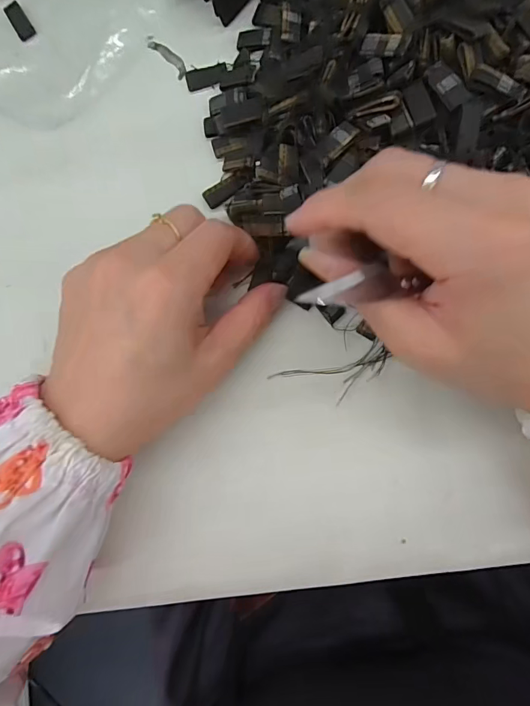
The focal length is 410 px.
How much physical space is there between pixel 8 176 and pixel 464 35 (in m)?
0.254

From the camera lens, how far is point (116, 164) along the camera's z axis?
0.833 feet

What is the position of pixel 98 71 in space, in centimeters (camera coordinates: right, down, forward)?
(-9.6, -16.3, 23.2)

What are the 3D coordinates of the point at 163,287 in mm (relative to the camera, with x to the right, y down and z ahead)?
(-38, -25, 152)

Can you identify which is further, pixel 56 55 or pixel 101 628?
pixel 101 628

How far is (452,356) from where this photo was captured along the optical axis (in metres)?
0.133

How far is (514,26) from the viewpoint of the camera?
17.8cm

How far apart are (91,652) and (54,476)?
474mm

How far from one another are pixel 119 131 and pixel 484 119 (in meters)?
0.202

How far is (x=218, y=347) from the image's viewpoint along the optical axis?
0.596ft

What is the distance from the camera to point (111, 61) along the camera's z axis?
0.770 ft

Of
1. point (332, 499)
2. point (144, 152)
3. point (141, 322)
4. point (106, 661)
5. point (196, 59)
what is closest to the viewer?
point (141, 322)

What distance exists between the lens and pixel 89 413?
0.156 metres

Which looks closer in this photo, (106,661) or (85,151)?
(85,151)

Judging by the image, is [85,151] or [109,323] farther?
[85,151]

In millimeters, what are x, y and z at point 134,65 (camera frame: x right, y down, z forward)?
(-77, -170, 237)

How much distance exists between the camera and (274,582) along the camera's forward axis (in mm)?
208

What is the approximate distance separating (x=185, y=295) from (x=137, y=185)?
14.9cm

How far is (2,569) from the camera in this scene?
136 mm

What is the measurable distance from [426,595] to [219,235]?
0.289 metres

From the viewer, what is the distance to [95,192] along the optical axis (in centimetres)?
25.1

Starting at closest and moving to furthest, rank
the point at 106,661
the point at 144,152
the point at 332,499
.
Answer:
the point at 332,499, the point at 144,152, the point at 106,661

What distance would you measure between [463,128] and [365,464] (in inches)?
6.29
